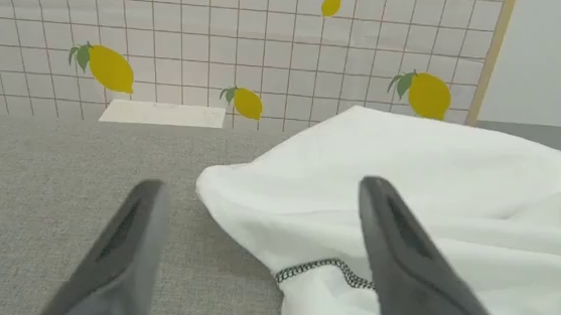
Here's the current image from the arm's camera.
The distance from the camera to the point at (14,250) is ten inches.
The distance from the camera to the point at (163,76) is thirty-six inches.
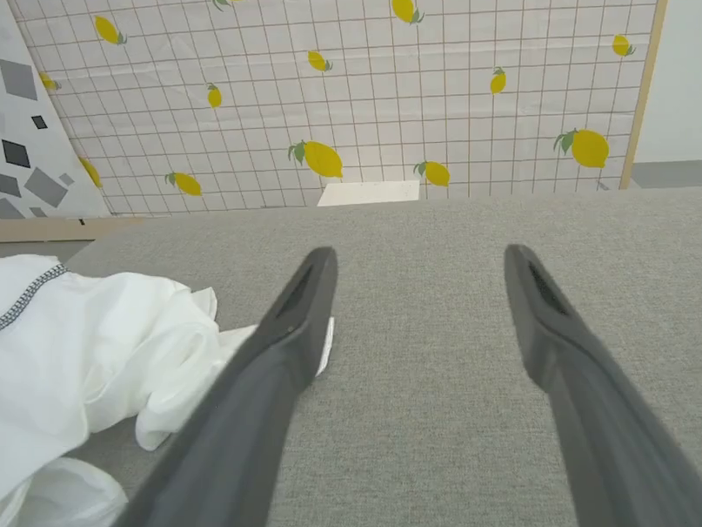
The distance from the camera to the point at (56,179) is forty-three inches.
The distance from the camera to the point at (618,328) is ten inches.
